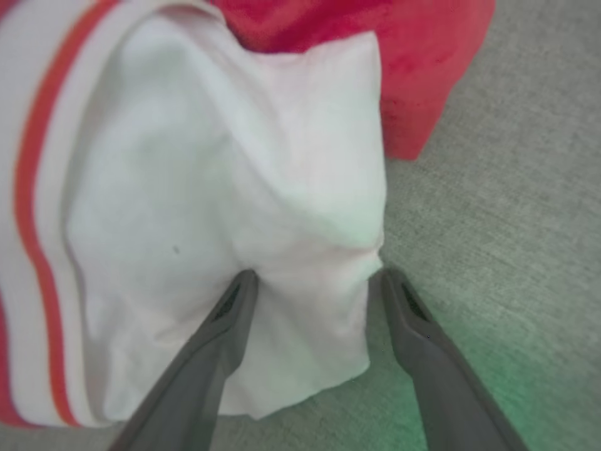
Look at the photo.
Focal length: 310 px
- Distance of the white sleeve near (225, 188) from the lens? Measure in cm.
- 9.7 centimetres
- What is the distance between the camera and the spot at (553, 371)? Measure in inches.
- 3.4 inches
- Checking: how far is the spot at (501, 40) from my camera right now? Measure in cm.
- 10.2 centimetres
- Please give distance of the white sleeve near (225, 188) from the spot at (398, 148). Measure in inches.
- 2.2 inches
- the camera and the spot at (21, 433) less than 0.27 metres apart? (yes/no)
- yes
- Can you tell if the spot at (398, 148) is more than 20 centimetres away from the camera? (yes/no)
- no
